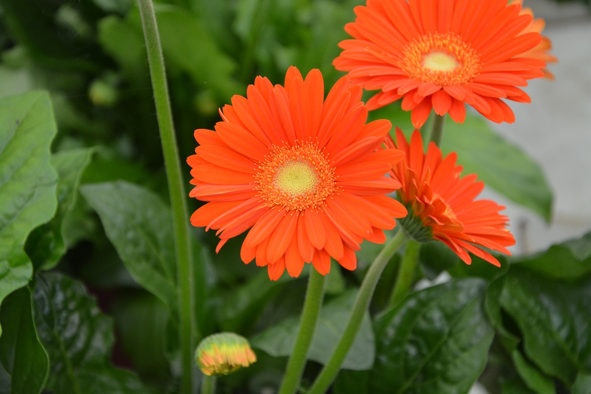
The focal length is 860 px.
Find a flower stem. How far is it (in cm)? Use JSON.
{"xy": [356, 314], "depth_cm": 36.8}
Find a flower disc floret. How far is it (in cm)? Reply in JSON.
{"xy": [441, 59], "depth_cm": 34.6}
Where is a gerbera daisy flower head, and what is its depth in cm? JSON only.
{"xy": [295, 175], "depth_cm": 32.7}
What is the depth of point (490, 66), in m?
0.34
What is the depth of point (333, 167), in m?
0.32
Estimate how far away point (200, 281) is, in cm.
50.1
